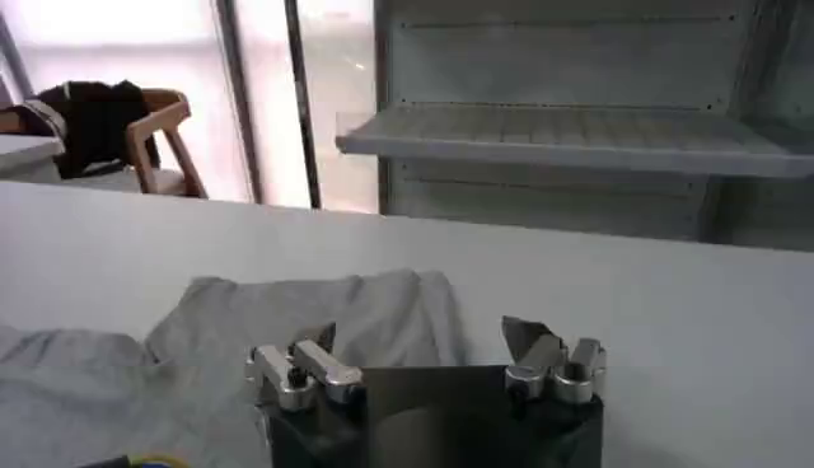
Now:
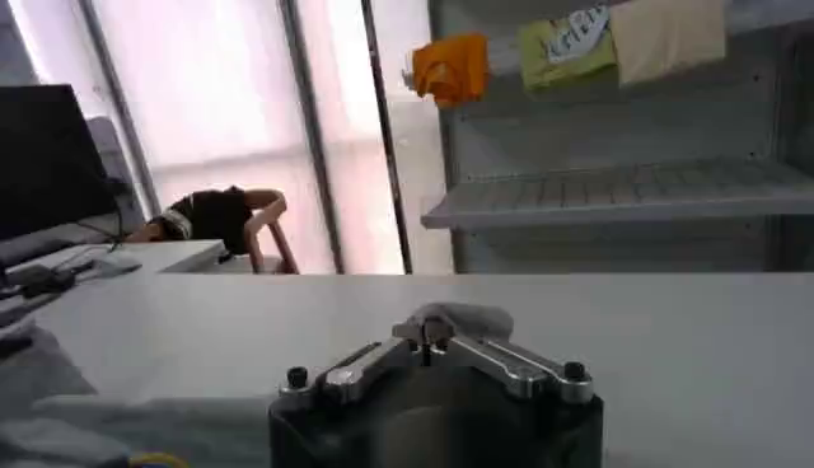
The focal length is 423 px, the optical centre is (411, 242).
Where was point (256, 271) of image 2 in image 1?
[145, 189]
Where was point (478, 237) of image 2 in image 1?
[409, 169]
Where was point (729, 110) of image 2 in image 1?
[696, 52]
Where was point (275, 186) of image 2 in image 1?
[178, 86]
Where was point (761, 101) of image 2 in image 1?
[731, 46]
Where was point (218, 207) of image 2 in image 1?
[102, 104]
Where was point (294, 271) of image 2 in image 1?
[199, 193]
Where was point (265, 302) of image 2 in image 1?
[48, 227]
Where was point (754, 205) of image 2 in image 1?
[708, 162]
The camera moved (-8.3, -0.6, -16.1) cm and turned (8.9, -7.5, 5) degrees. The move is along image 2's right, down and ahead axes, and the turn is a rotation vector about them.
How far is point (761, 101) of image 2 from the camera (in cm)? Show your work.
In image 1: (731, 46)
Lens distortion: small
Without the rotation = (731, 46) rotated by (-8.9, 7.5, -5) degrees = (785, 74)
Parallax in y = 74 − 101 = -27 px
Pixels from centre = 74 − 242 = -168 px
Depth = (focal length × move down − pixels from centre × move ahead) ÷ parallax = (423 × (-0.6) − (-168) × (-16.1)) ÷ (-27) = (-253.8 − 2704.8) ÷ (-27) = -2958.6 ÷ (-27) = 109.6 cm
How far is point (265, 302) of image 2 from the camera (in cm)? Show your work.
In image 1: (48, 227)
Lens distortion: small
Without the rotation = (48, 227) rotated by (-8.9, 7.5, -5) degrees = (134, 318)
Parallax in x = 134 − 265 = -131 px
Pixels from centre = 134 − 411 = -277 px
Depth = (focal length × move right − pixels from centre × move ahead) ÷ parallax = (423 × (-8.3) − (-277) × (-16.1)) ÷ (-131) = (-3510.9 − 4459.7) ÷ (-131) = -7970.6 ÷ (-131) = 60.8 cm
